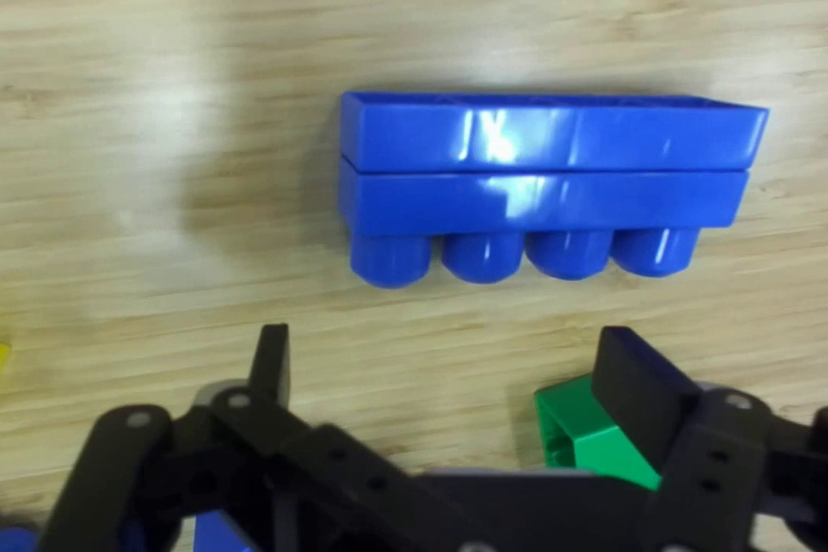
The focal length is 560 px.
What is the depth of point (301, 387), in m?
0.22
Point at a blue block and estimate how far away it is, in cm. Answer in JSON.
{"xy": [411, 133], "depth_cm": 15.6}
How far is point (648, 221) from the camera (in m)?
0.18
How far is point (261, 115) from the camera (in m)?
0.18
